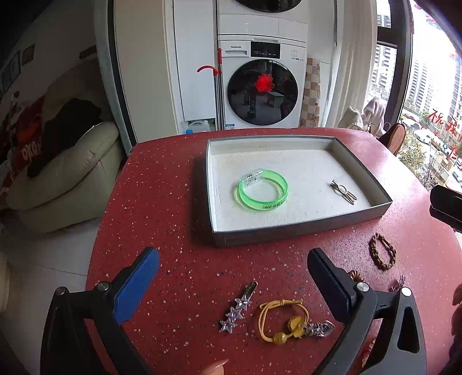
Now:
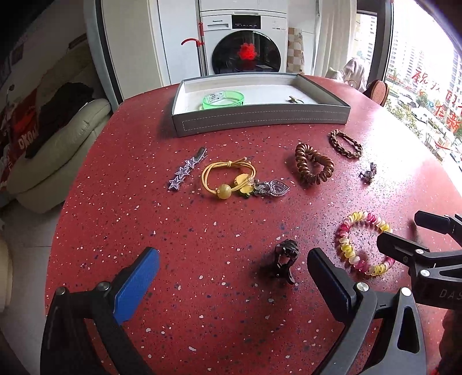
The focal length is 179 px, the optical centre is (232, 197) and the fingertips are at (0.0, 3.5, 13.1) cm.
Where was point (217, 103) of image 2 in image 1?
[256, 190]
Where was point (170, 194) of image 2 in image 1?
[222, 335]
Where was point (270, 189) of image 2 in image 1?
[319, 331]
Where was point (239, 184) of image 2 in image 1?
[293, 330]
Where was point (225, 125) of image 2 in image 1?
[271, 237]
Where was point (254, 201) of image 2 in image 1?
[303, 340]
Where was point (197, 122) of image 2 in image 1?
[241, 238]
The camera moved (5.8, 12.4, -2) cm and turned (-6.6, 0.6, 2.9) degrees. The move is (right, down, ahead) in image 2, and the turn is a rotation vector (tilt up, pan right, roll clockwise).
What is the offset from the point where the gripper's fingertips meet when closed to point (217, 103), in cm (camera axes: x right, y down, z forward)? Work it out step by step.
Match in image 1: (256, 190)
Lens distortion: too large to triangulate
Depth ~ 29.5 cm
Right of the camera ~ -2.8 cm
Down from the camera ~ -17.2 cm
Offset = (right, down, depth) - fingertips = (-2.8, -17.2, 29.5) - (0.0, 3.5, 13.1) = (-2.8, -20.7, 16.4) cm
Would the fingertips close on that exact spot? no
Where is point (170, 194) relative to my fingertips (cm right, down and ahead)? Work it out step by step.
Match in image 1: (222, 335)
Lens distortion: too large to triangulate
Depth ~ 17.4 cm
Right of the camera ~ -6.4 cm
Down from the camera ~ -0.3 cm
Offset = (right, down, depth) - fingertips = (-6.4, -0.3, 17.4) - (0.0, 3.5, 13.1) = (-6.4, -3.8, 4.3) cm
Would the fingertips close on that exact spot? no
